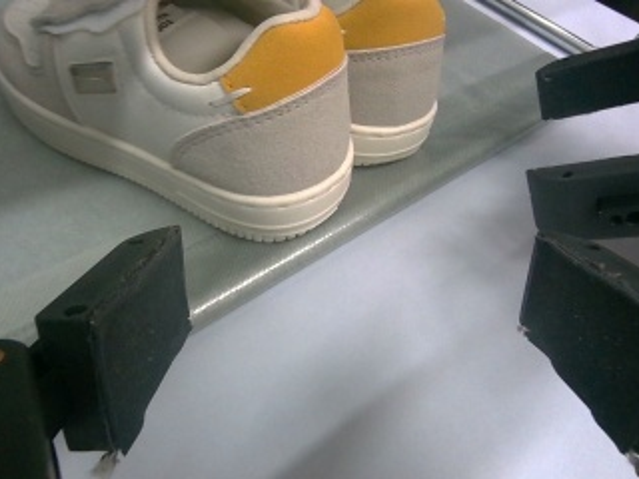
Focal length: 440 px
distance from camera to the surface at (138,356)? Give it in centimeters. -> Roughly 7.6 centimeters from the viewpoint.
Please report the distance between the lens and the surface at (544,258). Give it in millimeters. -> Around 92 millimeters.
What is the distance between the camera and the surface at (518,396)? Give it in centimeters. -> Roughly 14.0 centimeters.
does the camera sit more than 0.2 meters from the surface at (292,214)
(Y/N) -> N
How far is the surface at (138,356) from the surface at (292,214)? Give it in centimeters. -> Approximately 7.6 centimeters.
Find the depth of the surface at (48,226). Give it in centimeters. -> Estimated at 15.0 centimeters.
